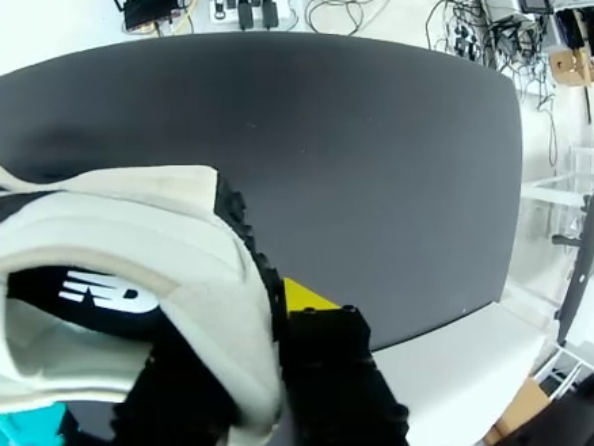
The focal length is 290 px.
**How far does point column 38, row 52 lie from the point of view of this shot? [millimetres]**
Roughly 659 mm from the viewpoint.

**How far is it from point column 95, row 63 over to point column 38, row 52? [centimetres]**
Straight line: 111.8 cm.

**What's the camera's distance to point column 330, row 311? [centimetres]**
Looks like 9.6 cm.

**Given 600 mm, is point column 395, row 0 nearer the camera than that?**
No.

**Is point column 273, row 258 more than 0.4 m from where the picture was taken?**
No.

